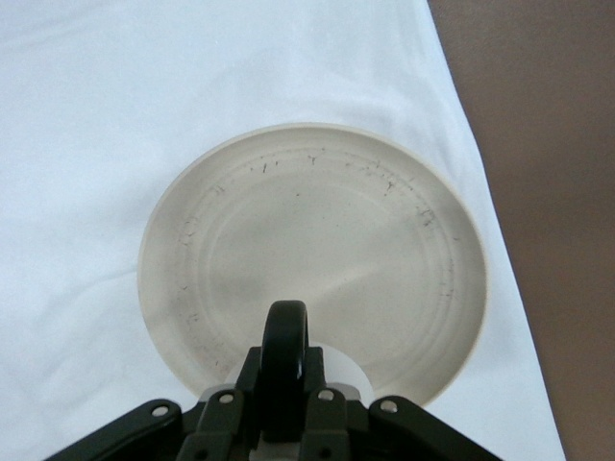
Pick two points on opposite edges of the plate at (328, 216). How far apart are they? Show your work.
True size ≈ 23.5 cm
Opposite edges: (141, 254), (484, 269)
Size in pixels = √((484 − 141)² + (269 − 254)²) = 343 px
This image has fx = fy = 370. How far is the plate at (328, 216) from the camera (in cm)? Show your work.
Depth = focal length × true size / size in pixels = 370 × 23.5 / 343 = 25.3 cm
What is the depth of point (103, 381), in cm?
31.2
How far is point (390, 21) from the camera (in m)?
0.215
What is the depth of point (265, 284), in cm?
26.7
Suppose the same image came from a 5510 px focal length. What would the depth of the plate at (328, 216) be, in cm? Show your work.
Depth = focal length × true size / size in pixels = 5510 × 23.5 / 343 = 377.5 cm
